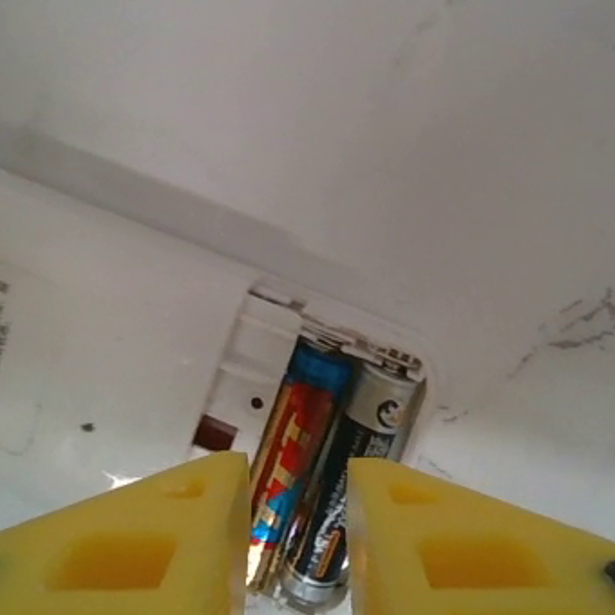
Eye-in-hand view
Which of the batteries near (292, 438) or the white remote control near (78, 301) would come nearer the other if slid leftward in the camera's view?
Answer: the batteries
After the wrist spins the camera 360 degrees about its viewing axis, where does the white remote control near (78, 301) appear, left or right?
Answer: left
Using top-left origin pixel coordinates, which of the batteries near (292, 438) or the white remote control near (78, 301) has the maximum vertical coordinate?
Answer: the batteries
